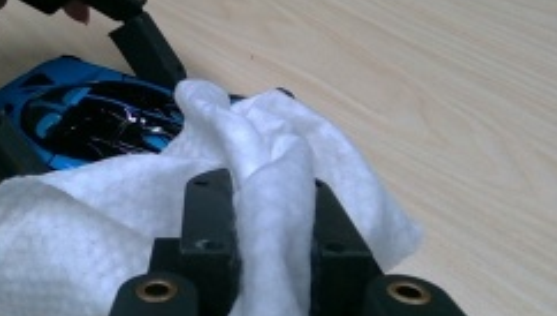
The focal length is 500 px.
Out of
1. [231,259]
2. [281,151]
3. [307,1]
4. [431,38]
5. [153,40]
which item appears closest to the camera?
[231,259]

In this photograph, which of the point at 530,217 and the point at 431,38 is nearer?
the point at 530,217

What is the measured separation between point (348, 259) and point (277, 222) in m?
0.013

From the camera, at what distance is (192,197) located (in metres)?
0.090

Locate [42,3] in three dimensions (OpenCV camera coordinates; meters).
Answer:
(-0.106, -0.070, 0.214)

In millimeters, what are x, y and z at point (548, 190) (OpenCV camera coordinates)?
(107, 13, 219)

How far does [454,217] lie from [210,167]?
12.9 cm

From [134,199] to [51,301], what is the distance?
0.092ft

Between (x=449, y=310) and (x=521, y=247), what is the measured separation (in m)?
0.146

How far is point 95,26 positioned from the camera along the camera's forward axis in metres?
0.289

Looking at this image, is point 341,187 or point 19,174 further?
point 19,174

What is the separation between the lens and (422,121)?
245 millimetres

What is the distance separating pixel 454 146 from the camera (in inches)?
9.23

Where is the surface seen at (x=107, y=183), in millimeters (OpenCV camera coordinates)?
(-36, 5, 100)

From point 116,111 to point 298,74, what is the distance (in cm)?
10.2

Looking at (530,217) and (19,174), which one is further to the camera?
(530,217)

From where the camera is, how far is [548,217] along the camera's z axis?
8.25 inches

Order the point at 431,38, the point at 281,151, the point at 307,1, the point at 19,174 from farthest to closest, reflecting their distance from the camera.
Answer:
the point at 307,1 → the point at 431,38 → the point at 19,174 → the point at 281,151

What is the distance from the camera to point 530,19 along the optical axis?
0.310 meters

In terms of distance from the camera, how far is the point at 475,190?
21.7 cm

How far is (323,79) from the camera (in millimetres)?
263

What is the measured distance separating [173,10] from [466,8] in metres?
0.174

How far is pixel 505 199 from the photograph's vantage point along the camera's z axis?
0.214 m
